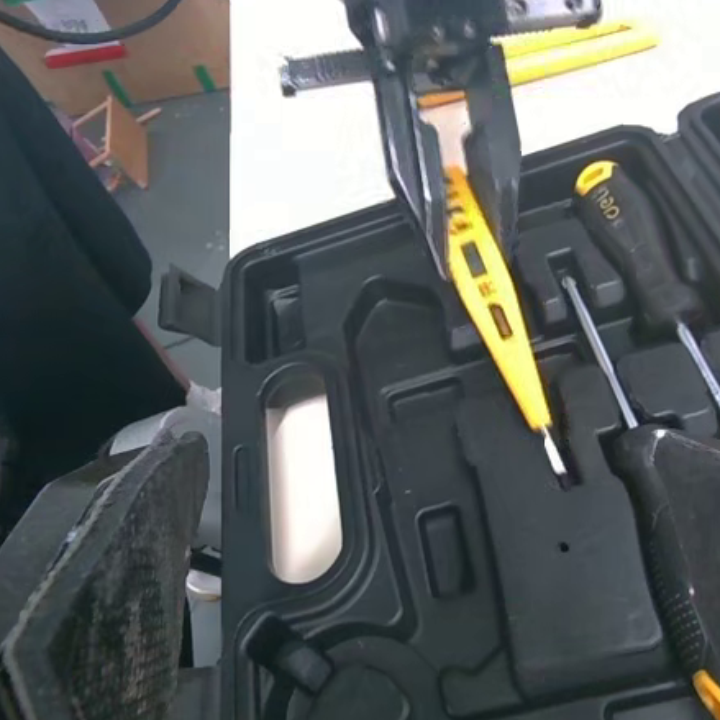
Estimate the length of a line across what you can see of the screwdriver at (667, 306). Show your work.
Actual size ≈ 1.9 cm
Edge pixels: (644, 320), (693, 291)
Apparent size = sqrt((693 - 644)^2 + (320 - 291)^2) = 57 px
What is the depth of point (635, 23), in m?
0.336
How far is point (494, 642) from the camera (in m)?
0.180
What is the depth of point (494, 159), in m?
0.228
